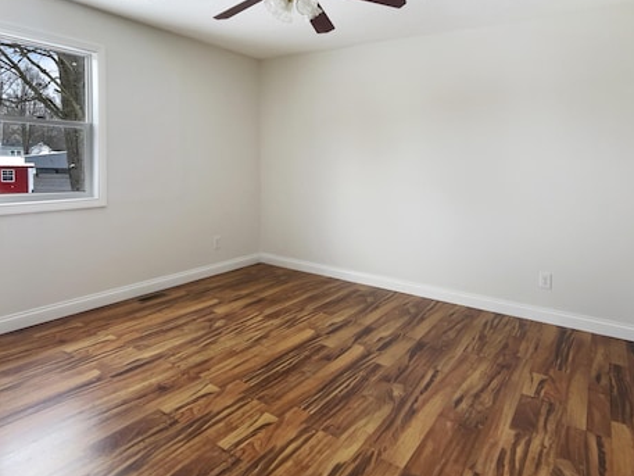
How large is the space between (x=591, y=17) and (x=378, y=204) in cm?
225

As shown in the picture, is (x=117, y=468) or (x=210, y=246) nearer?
(x=117, y=468)

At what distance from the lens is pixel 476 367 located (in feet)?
8.97

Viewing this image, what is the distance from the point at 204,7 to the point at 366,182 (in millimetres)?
2093

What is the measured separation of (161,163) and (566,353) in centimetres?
377

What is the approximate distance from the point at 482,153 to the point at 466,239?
0.76 m

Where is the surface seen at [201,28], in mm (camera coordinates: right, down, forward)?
(-1018, -1855, 4043)

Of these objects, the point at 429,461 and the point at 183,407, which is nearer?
the point at 429,461

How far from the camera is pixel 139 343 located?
3079 millimetres

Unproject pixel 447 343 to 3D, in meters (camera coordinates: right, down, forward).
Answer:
(0.94, 0.76, 3.11)

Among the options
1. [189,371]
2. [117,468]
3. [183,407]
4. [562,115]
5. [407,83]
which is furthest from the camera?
[407,83]

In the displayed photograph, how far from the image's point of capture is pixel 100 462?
1.83 m

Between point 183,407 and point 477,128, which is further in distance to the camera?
point 477,128

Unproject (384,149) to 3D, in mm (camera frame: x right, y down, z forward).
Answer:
(676, -871, 4368)

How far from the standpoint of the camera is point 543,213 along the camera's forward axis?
350 cm

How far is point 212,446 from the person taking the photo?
1940mm

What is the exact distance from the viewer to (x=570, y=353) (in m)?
2.94

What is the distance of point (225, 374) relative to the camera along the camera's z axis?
2625 millimetres

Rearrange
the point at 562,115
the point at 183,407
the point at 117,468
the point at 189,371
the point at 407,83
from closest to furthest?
the point at 117,468 < the point at 183,407 < the point at 189,371 < the point at 562,115 < the point at 407,83

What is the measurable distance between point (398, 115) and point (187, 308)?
2.64 m

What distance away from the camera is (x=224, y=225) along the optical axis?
5001 mm

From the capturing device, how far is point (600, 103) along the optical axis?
3.20 meters

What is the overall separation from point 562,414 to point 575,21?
282 centimetres
